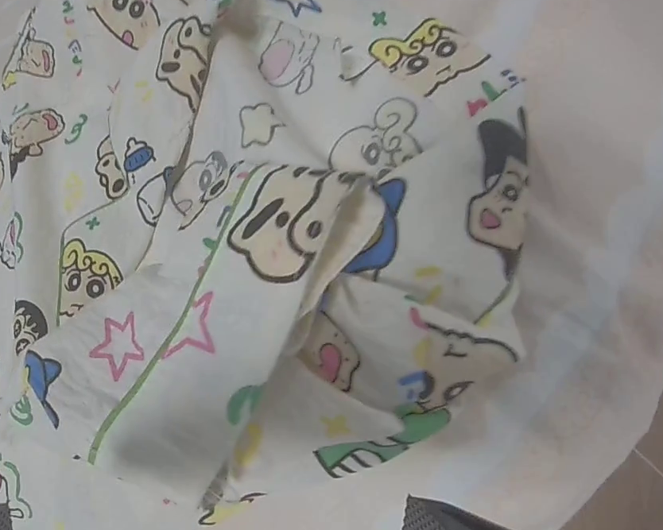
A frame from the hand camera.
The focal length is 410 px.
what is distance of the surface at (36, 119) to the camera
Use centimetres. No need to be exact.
Roughly 22 centimetres
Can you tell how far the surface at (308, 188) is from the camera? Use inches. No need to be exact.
Roughly 5 inches
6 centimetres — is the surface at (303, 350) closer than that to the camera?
No
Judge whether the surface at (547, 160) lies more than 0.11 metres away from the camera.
Yes
